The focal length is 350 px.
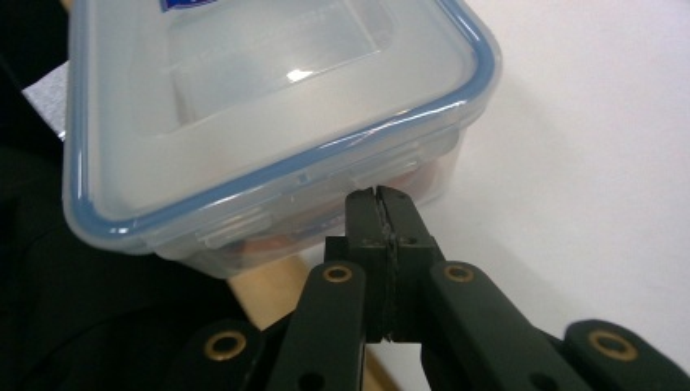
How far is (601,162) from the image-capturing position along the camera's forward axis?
0.148 meters

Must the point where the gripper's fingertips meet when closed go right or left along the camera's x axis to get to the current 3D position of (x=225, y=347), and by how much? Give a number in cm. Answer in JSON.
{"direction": "left", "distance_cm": 2.8}

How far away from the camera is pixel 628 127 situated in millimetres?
153

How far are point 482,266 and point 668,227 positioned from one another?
71mm

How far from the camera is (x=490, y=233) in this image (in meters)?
0.142

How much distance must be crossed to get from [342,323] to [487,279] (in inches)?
1.22

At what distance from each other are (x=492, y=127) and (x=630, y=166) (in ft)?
0.186

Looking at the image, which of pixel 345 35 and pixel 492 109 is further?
pixel 345 35

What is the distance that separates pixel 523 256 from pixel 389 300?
0.274 ft

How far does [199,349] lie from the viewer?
5.5 centimetres

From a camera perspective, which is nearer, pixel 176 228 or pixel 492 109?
pixel 176 228

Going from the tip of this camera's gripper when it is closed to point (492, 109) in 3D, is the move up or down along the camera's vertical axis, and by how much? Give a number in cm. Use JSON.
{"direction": "up", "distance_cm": 4.9}

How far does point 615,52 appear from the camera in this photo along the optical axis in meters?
0.171

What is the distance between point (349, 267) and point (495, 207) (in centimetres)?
9.7

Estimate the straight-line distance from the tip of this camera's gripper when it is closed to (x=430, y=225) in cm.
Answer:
4.5

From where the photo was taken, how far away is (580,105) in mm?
162

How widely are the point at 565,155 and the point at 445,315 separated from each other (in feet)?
0.409

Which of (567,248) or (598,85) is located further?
(598,85)

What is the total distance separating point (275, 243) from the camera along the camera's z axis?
135mm

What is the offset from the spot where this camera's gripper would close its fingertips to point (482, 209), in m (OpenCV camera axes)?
(0.049, -0.003, 0.035)

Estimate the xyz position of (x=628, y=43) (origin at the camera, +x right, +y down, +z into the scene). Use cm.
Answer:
(14.1, -7.5, 17.3)

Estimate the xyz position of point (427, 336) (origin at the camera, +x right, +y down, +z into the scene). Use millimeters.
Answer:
(17, 29, 72)

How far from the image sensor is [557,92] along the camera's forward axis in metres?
0.167

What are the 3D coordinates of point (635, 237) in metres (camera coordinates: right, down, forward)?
(0.111, 0.015, 0.133)

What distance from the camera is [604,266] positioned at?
0.130m

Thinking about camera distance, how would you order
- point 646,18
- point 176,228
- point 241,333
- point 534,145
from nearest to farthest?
point 241,333 < point 176,228 < point 534,145 < point 646,18

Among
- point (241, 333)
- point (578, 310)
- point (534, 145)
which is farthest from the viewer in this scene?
point (534, 145)
